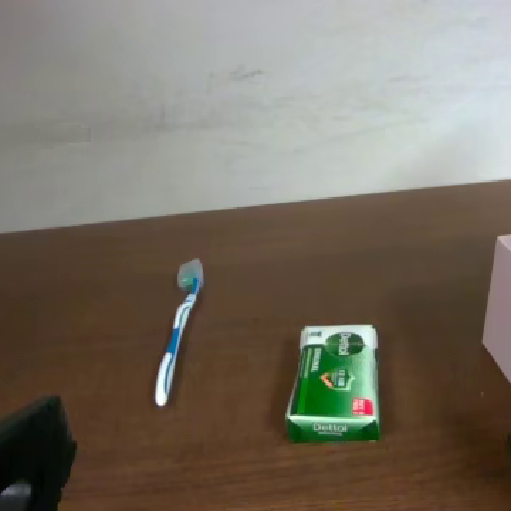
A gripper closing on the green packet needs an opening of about 5.2 cm.
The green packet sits 27.9 cm from the camera.
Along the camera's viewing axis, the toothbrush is 46.2 cm out.
